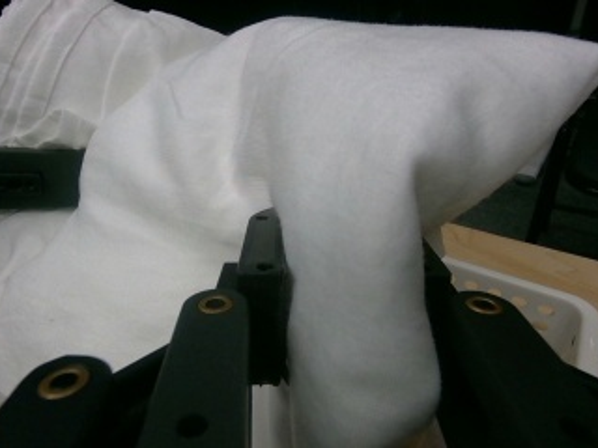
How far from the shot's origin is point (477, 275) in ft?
0.918

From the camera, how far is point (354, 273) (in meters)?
0.073

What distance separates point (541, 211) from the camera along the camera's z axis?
0.986m

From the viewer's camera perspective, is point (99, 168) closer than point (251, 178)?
No

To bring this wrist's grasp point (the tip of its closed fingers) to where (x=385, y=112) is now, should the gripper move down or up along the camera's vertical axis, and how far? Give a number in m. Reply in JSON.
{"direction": "up", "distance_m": 0.029}

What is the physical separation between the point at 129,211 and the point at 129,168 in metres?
0.016

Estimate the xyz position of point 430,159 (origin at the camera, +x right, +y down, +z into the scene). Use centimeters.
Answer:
(2.3, -1.1, 7.1)

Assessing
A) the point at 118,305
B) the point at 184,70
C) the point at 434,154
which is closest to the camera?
the point at 434,154

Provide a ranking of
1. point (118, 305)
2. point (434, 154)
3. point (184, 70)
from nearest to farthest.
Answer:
point (434, 154) < point (118, 305) < point (184, 70)

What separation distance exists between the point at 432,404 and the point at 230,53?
0.121 metres

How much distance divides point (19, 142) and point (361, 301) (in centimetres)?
15.5

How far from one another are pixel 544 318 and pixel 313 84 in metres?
0.250

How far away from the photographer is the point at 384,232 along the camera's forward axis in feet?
0.230

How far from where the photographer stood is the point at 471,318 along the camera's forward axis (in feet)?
0.236

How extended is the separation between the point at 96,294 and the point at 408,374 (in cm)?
10.3

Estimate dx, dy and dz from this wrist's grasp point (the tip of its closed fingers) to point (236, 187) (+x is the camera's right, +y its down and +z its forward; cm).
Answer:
(-2.5, -2.0, 1.6)

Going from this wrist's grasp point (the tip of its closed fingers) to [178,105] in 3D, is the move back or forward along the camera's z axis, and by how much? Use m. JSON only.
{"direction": "forward", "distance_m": 0.023}

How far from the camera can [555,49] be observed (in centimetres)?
8.2

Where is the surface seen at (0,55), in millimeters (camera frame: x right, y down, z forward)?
(-113, -64, 149)

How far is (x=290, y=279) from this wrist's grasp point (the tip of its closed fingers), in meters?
0.030

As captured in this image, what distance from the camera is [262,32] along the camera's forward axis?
5.11 inches

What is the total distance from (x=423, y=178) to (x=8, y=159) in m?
0.151

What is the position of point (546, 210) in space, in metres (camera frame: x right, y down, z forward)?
(0.589, -0.033, 0.983)

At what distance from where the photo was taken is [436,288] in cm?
8.5

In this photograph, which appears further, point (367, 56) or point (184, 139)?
point (184, 139)

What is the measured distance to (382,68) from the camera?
8.2 cm

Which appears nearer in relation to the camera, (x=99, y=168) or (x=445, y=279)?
(x=445, y=279)
